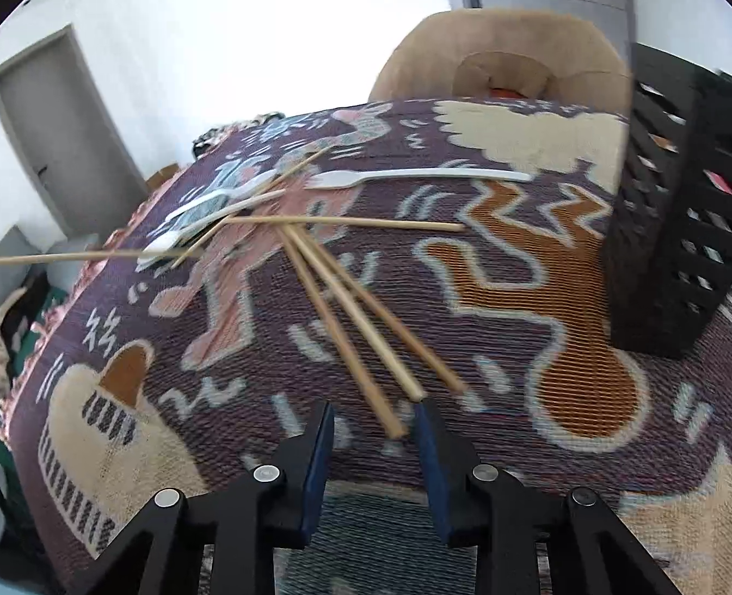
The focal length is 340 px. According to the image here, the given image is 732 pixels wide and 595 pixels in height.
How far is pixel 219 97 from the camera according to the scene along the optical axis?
1715 millimetres

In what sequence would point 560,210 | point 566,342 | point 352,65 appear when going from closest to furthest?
point 566,342 < point 560,210 < point 352,65

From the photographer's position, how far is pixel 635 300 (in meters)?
0.101

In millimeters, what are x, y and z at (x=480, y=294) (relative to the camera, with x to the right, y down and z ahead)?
(56, -2, 157)

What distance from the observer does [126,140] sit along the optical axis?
200.1 centimetres

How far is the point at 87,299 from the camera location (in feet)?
0.901

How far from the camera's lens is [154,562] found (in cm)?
4.0

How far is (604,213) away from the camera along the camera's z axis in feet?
0.593

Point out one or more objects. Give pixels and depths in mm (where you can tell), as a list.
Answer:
- desk (574, 299): 142 mm
- long pale rod (84, 258)
- black slotted holder (693, 223)

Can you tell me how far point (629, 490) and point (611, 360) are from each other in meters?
0.058

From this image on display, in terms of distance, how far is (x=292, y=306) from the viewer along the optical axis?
181 mm

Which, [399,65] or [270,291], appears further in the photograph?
[399,65]

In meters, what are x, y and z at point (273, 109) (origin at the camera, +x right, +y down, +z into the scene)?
(-0.553, -1.136, 1.736)

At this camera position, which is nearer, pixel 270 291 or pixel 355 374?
pixel 355 374

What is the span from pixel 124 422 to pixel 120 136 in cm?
287.5

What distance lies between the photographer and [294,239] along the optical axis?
0.228 meters

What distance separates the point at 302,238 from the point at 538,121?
11.82 inches

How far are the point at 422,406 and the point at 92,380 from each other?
239 mm
